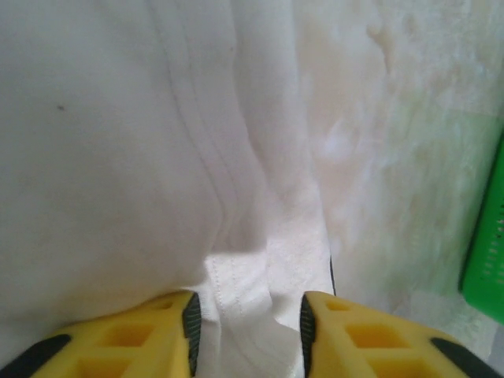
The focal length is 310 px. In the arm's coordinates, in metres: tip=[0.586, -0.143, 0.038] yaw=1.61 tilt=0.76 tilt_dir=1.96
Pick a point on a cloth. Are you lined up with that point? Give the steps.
Cloth: pixel (190, 143)
Where the gripper would land if lowered vertically: (217, 284)
Gap right in the image ≈ -0.009 m
Gap up in the image ≈ 0.048 m
Image right, in the arm's axes = (cos(yaw), sin(yaw)) = (cos(1.61), sin(1.61)) = (-0.039, 0.999)
Image up, in the arm's axes = (-sin(yaw), cos(yaw)) = (-0.999, -0.039)
Move = gap right × image right + gap up × image up = -0.009 × (-0.039, 0.999) + 0.048 × (-0.999, -0.039) = (-0.048, -0.011) m
Goal = tip + move = (0.586, -0.143) + (-0.048, -0.011) = (0.538, -0.154) m
Length of the move = √((-0.048)² + (-0.011)²) = 0.049 m
Lined up (within 0.02 m)? 0.049 ≥ 0.02, so no
